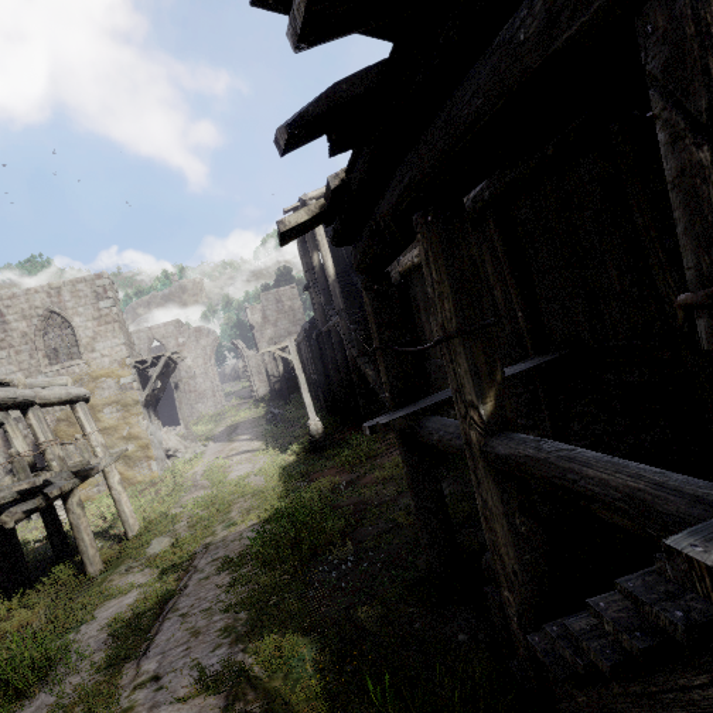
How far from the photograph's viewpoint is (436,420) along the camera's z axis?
471cm

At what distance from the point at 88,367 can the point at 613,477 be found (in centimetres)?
2517

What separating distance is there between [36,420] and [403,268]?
10.1 meters

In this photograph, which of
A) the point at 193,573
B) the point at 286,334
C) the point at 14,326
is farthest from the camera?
the point at 286,334

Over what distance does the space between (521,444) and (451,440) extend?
3.62 feet

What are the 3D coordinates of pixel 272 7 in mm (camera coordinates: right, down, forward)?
(-477, -1965, 2421)

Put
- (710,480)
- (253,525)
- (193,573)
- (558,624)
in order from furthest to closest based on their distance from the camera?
(253,525) > (193,573) > (710,480) > (558,624)

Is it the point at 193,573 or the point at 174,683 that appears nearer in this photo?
the point at 174,683

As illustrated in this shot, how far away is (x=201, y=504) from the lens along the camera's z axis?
47.3 ft

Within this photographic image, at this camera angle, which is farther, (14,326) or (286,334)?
(286,334)

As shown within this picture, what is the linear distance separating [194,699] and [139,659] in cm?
184

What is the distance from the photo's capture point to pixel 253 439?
2573cm

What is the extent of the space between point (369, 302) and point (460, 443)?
2441 mm

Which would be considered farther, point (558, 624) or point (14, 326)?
point (14, 326)

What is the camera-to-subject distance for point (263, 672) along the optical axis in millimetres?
5091

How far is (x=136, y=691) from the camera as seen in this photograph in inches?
212

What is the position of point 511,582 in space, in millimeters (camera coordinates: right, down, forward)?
(1166, 1713, 3650)

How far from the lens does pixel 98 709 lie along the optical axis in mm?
5035

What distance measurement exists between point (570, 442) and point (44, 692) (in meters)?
7.60

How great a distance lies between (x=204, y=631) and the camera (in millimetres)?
6313

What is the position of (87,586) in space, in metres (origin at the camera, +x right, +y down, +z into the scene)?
(-6.20, 5.25, 10.23)

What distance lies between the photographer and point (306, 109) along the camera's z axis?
283 centimetres

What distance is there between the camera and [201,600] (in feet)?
24.4
